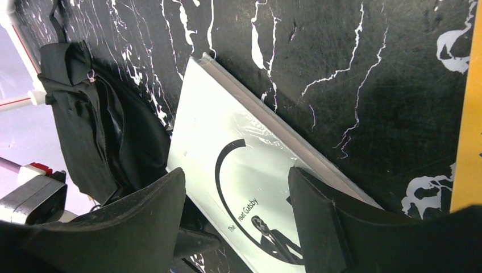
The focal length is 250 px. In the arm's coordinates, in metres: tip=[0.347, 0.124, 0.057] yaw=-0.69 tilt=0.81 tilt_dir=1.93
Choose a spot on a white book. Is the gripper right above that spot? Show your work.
White book: pixel (236, 150)
Going straight down, the gripper lands at: (256, 150)
Offset right in the image ≈ -0.018 m
Offset up in the image ≈ -0.007 m
Image right, in the arm's axes = (cos(yaw), sin(yaw)) = (cos(-0.69), sin(-0.69)) = (0.771, -0.637)
Image up, in the arm's axes = (-sin(yaw), cos(yaw)) = (0.637, 0.771)
Move = offset right × image right + offset up × image up = -0.018 × (0.771, -0.637) + (-0.007) × (0.637, 0.771) = (-0.018, 0.006) m
Goal = tip + move = (0.347, 0.124) + (-0.018, 0.006) = (0.329, 0.130) m
Length of the move = √((-0.018)² + 0.006²) = 0.019 m
Lined up (within 0.02 m)? 0.019 < 0.02, so yes
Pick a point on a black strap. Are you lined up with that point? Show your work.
Black strap: pixel (59, 29)
Going straight down, the gripper lands at: (256, 150)
Offset right in the image ≈ -0.413 m
Offset up in the image ≈ 0.052 m
Image right, in the arm's axes = (cos(yaw), sin(yaw)) = (cos(-0.69), sin(-0.69)) = (0.771, -0.637)
Image up, in the arm's axes = (-sin(yaw), cos(yaw)) = (0.637, 0.771)
Move = offset right × image right + offset up × image up = -0.413 × (0.771, -0.637) + 0.052 × (0.637, 0.771) = (-0.285, 0.303) m
Goal = tip + move = (0.347, 0.124) + (-0.285, 0.303) = (0.062, 0.427) m
Length of the move = √((-0.285)² + 0.303²) = 0.416 m
Lined up (within 0.02 m)? 0.416 ≥ 0.02, so no
